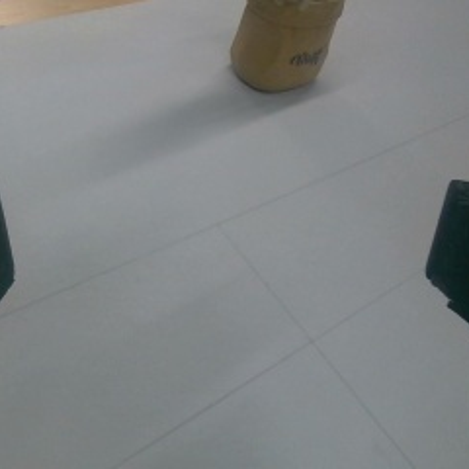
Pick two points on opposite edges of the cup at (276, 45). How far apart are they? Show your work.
Actual span ≈ 8.2 cm
Opposite edges: (231, 45), (329, 45)
Span in pixels = 329 − 231 = 98 px
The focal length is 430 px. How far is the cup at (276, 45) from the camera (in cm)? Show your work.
Distance = focal length × actual span ÷ span in pixels = 430 × 8.2 ÷ 98 = 36.0 cm
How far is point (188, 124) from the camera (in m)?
0.338
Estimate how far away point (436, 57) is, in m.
0.450
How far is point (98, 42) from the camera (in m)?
0.400
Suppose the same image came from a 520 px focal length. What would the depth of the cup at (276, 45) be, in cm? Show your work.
Distance = focal length × actual span ÷ span in pixels = 520 × 8.2 ÷ 98 = 43.5 cm
